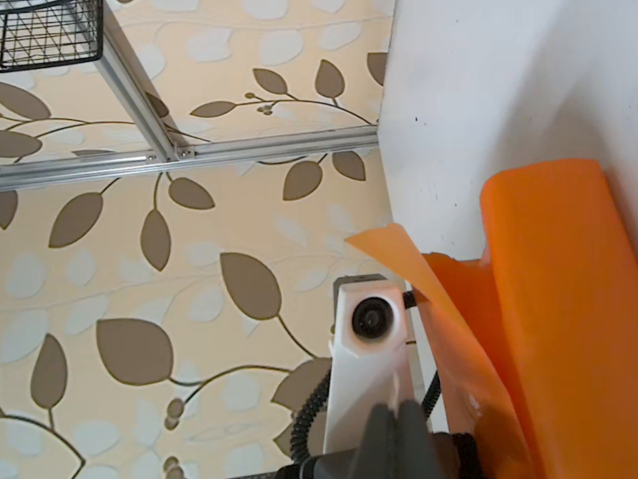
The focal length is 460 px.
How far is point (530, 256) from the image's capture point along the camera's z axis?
180 millimetres

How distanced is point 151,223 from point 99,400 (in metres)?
0.29

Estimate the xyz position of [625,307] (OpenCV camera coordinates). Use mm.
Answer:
(123, 26, 171)

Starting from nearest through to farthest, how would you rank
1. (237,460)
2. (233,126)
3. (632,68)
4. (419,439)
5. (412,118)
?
(419,439) → (632,68) → (412,118) → (237,460) → (233,126)

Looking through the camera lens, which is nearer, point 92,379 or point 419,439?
point 419,439

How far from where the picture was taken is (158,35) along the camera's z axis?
674 millimetres

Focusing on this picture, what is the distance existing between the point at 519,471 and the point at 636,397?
0.175 feet

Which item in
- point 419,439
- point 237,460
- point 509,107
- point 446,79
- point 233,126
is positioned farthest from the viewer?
point 233,126

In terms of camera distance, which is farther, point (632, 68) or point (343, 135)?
point (343, 135)

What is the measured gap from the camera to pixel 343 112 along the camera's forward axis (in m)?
0.89

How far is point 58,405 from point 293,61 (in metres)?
0.64

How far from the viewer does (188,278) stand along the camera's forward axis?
3.005 feet

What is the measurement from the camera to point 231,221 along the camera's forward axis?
944 mm

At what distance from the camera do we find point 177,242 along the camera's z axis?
0.94 m

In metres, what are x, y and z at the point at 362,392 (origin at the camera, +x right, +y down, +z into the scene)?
(0.024, 0.068, 0.237)

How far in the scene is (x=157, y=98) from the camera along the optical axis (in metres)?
0.81

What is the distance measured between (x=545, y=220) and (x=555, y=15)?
0.374 ft

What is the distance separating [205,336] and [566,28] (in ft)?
2.58

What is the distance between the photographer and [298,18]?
65.4cm

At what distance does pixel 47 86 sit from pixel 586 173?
0.81 metres

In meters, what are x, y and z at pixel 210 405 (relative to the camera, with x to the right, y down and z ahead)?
(-0.167, 0.249, 0.852)

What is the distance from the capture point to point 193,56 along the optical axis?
0.72 metres
